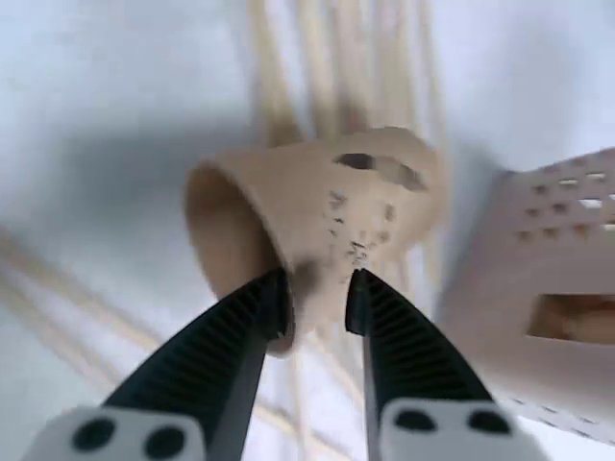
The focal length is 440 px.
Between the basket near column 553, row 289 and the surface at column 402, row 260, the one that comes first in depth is the basket near column 553, row 289.
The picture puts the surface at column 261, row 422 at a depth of 195 mm.
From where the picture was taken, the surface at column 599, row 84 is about 343 mm away.
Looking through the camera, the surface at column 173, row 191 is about 187 mm away.
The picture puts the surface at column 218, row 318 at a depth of 111 mm.
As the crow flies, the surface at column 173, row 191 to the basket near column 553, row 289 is 172 mm.
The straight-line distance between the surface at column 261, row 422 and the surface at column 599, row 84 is 351 mm.
